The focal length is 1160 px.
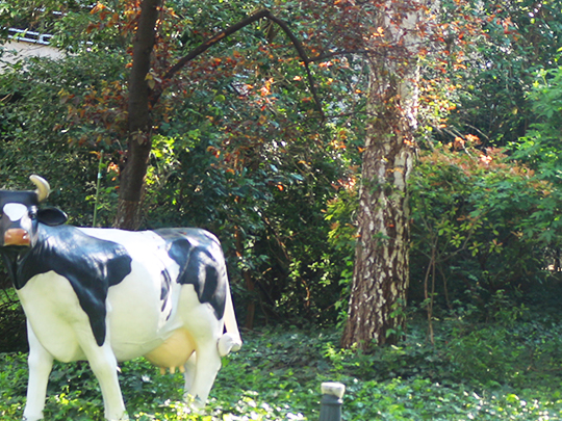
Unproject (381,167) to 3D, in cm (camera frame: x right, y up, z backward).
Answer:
(135, 58, -1569)

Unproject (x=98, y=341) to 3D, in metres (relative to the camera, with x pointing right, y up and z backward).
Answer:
(-1.52, -1.11, -10.12)

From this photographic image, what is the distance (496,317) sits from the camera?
60.3ft

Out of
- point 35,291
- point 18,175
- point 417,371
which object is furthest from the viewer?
point 18,175

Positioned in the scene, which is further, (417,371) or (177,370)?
(417,371)

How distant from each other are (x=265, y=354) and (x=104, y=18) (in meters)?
4.84

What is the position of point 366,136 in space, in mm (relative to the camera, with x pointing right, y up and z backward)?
(1160, 997, -15769)

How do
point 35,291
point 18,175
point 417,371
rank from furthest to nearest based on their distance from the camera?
point 18,175 → point 417,371 → point 35,291

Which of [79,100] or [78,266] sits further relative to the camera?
[79,100]

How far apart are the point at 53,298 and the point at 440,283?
970 centimetres

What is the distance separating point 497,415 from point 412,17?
579 cm

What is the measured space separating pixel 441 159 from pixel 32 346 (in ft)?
26.3

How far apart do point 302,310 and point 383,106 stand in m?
6.37

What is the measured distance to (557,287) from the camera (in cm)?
1972

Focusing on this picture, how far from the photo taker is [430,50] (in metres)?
15.4

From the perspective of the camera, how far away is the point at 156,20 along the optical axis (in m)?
13.5

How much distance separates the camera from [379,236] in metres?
15.7

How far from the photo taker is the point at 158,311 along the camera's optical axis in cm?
1056

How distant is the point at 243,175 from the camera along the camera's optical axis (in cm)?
1765

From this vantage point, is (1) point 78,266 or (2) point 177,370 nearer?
(1) point 78,266

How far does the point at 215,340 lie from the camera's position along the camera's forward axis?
11214 mm

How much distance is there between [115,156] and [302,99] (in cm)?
258

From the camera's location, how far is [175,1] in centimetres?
1563
